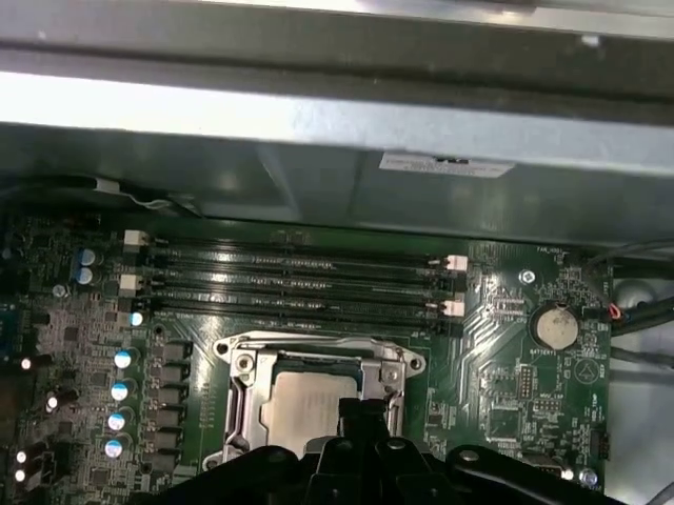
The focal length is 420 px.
Q: Please tell me the depth of pixel (x=217, y=365) as seen from the camera. Answer in inches. Round it.
A: approximately 8 inches
Q: Report the depth value at pixel (x=557, y=318). Answer in inches. Round it.
A: approximately 8 inches
Q: What's the distance to the coin battery @ (x=555, y=328) from the camera position? Answer in inches. Round it.
A: approximately 8 inches
Q: Measured from the camera, is pixel (x=350, y=179) farther than pixel (x=647, y=165)? True or false?
A: true
